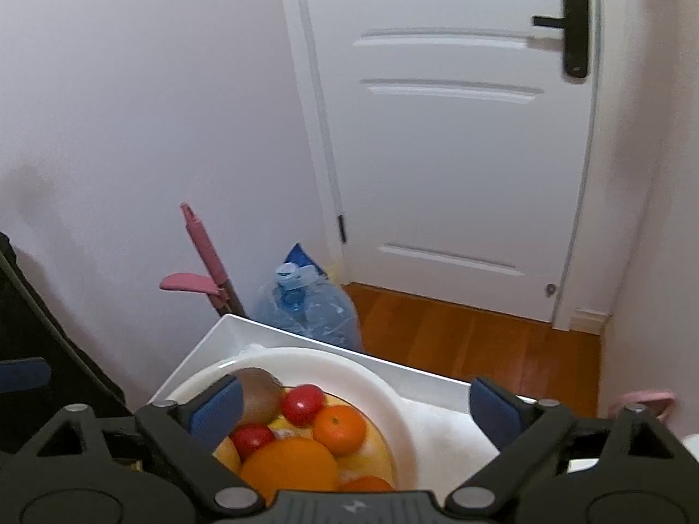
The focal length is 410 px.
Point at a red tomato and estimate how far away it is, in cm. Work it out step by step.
Position in the image: (304, 400)
Opposite edges: (289, 421), (315, 385)
Span in the image = sqrt((315 - 289)^2 + (421 - 385)^2) = 44 px
Physical span ≈ 3.1 cm
Distance = focal length * physical span / span in the image = 410 * 3.1 / 44 = 28.9 cm
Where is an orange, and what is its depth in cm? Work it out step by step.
Position in the image: (340, 427)
Opposite edges: (319, 411), (361, 446)
Span in the image = sqrt((361 - 319)^2 + (446 - 411)^2) = 55 px
Physical span ≈ 3.6 cm
Distance = focal length * physical span / span in the image = 410 * 3.6 / 55 = 26.8 cm
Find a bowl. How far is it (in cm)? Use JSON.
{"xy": [334, 373], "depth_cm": 29.1}
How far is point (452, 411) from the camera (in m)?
0.28
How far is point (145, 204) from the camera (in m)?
0.73
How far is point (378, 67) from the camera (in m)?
0.97
